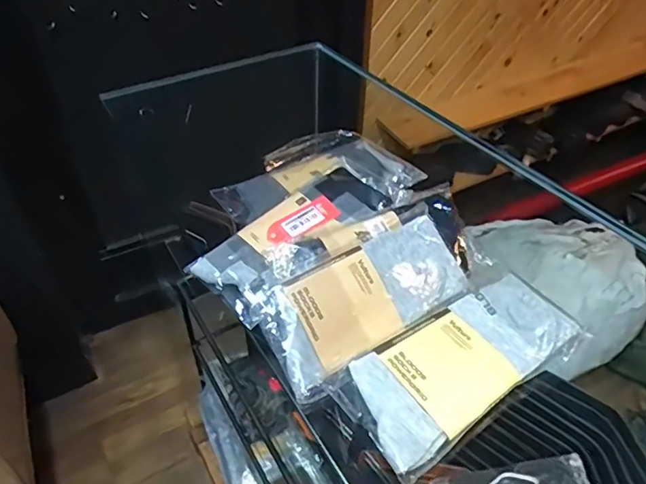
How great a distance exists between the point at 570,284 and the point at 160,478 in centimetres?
134.8

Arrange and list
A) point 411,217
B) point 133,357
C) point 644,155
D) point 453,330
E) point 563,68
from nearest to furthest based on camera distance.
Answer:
point 453,330 < point 411,217 < point 133,357 < point 563,68 < point 644,155

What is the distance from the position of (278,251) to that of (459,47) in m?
1.552

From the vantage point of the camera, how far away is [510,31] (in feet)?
6.094

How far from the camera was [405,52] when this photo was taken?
5.456 feet

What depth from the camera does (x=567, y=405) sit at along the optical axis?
0.619 meters

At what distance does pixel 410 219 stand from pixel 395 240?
3.8 centimetres

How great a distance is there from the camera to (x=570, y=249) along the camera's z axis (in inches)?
65.15

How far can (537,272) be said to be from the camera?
1.631 meters

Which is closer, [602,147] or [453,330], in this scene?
[453,330]

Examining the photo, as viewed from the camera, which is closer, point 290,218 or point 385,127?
point 290,218

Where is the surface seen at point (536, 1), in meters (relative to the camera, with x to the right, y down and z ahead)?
(0.738, -0.834, 1.844)

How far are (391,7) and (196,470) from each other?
1.484 metres

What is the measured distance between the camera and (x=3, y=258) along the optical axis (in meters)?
1.267

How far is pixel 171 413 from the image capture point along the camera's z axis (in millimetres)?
1603

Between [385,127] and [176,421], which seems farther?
[385,127]

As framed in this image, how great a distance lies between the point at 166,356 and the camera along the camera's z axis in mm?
1720

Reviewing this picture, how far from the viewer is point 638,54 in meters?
2.152

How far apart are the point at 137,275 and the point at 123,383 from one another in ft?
1.194

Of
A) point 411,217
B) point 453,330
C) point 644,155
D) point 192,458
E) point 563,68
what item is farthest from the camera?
point 644,155

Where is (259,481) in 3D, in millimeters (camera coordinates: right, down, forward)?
(-118, 444, 949)

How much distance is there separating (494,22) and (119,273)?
4.905ft

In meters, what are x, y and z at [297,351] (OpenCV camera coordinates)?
(-0.020, 0.085, 0.400)
